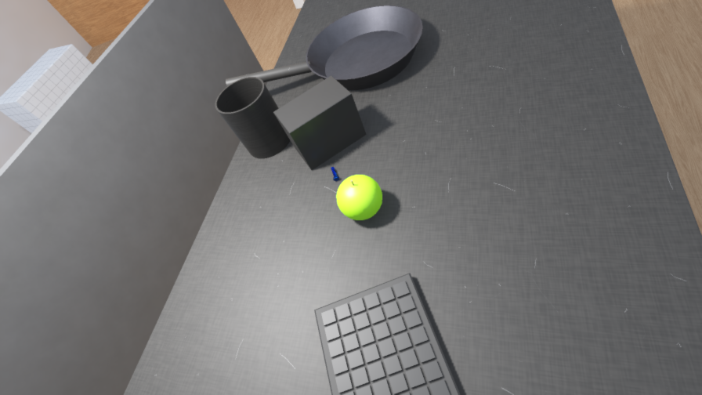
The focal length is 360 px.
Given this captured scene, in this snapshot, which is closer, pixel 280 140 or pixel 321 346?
pixel 321 346

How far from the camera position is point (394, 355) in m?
0.396

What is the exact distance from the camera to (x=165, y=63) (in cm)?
97.7

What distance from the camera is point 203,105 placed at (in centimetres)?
110.9

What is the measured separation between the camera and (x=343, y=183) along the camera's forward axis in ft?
1.652

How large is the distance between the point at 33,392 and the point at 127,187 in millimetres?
439

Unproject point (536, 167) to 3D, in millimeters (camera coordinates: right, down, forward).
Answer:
(255, -41, 493)

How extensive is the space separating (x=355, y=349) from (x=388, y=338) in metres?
0.040

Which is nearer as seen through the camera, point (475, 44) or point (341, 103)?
point (341, 103)

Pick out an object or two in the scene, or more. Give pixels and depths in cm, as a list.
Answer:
- box (321, 121): 55.8 cm
- pan (357, 48): 77.7 cm
- mug (253, 117): 59.3 cm

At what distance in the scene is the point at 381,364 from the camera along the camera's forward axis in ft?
1.284

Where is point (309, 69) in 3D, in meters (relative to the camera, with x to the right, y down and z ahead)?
(-0.085, -0.260, 0.729)

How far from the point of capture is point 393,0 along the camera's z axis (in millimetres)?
857

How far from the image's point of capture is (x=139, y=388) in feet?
1.563

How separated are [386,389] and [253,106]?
44.8 cm

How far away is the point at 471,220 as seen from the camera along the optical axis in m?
0.476

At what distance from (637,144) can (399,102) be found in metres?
0.354

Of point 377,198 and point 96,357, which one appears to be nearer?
point 377,198
